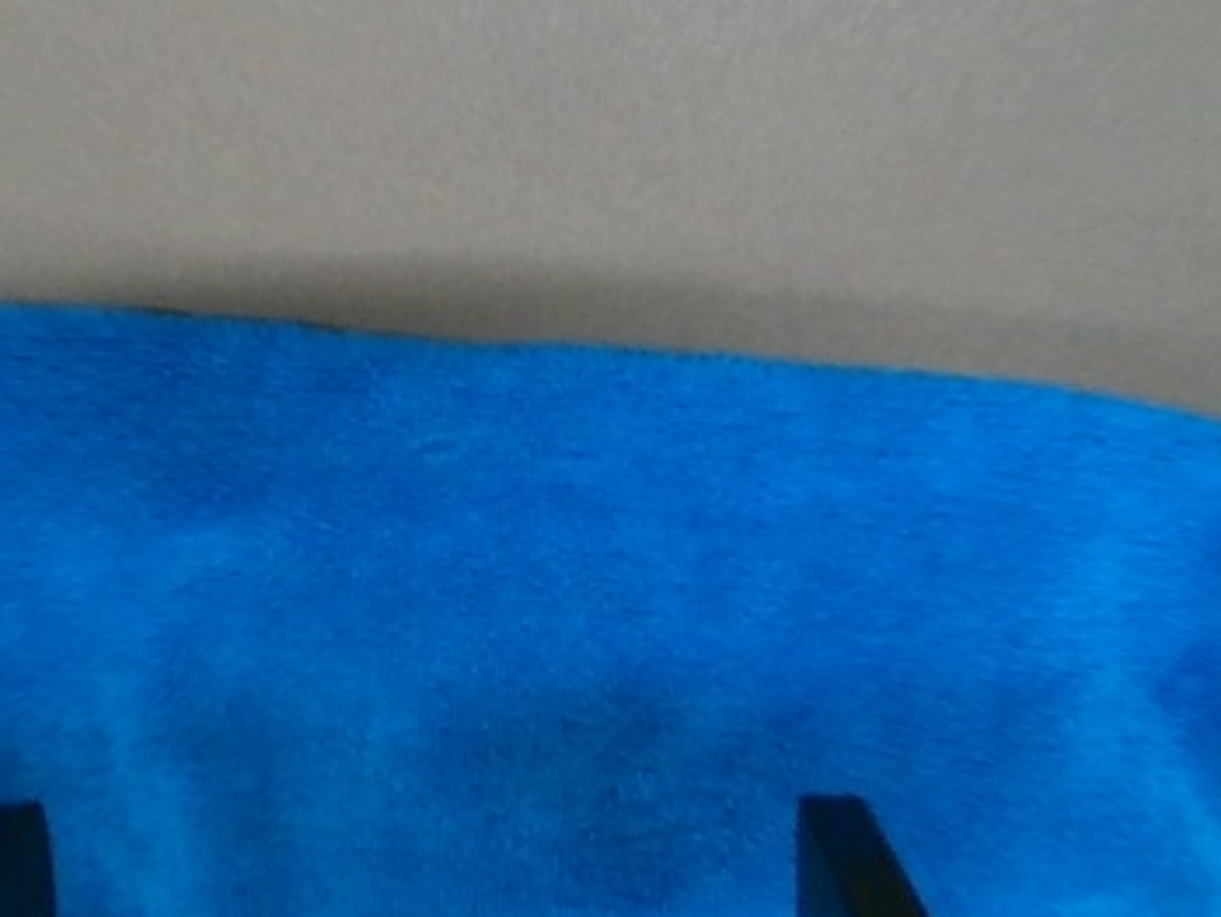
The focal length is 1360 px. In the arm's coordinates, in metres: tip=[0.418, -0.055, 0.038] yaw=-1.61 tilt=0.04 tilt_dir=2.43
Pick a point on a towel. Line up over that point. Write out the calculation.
Towel: pixel (416, 671)
Spot straight below the gripper: (444, 713)
Gap right in the picture ~ -0.004 m
Gap up in the picture ~ 0.007 m
Picture right, in the arm's axes = (cos(yaw), sin(yaw)) = (cos(-1.61), sin(-1.61)) = (-0.039, -0.999)
Picture up, in the arm's axes = (-sin(yaw), cos(yaw)) = (0.999, -0.039)
Move = gap right * picture right + gap up * picture up = -0.004 * (-0.039, -0.999) + 0.007 * (0.999, -0.039) = (0.007, 0.004) m
Target = tip + move = (0.418, -0.055) + (0.007, 0.004) = (0.425, -0.051) m
Length of the move = sqrt(0.007**2 + 0.004**2) = 0.008 m
Already lined up (within 0.02 m)? 0.008 < 0.02, so yes
